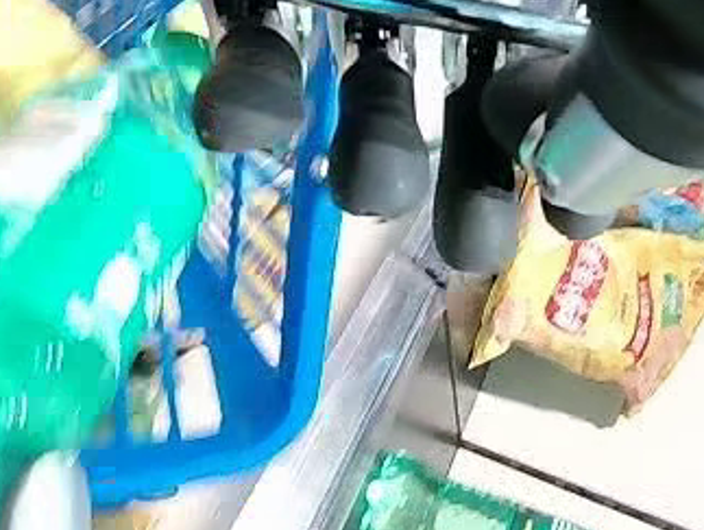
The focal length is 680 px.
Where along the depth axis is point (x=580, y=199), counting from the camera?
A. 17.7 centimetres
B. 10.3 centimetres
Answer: B
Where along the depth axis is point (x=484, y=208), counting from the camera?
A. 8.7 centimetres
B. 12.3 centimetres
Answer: B
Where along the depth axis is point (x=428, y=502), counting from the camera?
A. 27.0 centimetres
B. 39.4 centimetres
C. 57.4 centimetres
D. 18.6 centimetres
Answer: B
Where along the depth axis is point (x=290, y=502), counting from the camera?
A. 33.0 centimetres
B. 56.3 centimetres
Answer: A
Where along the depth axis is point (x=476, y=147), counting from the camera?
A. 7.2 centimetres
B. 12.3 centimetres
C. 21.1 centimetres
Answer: B
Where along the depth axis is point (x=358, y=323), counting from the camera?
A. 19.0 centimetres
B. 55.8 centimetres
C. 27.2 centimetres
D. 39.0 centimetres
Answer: D
